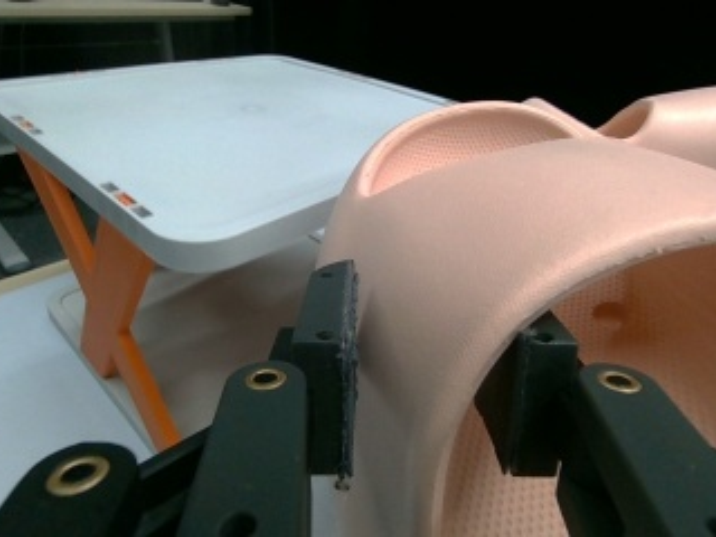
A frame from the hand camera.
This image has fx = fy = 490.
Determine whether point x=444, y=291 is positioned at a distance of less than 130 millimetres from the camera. yes
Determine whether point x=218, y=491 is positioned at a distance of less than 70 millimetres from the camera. yes
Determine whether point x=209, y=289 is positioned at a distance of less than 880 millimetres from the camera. yes
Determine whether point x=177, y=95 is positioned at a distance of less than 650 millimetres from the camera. yes
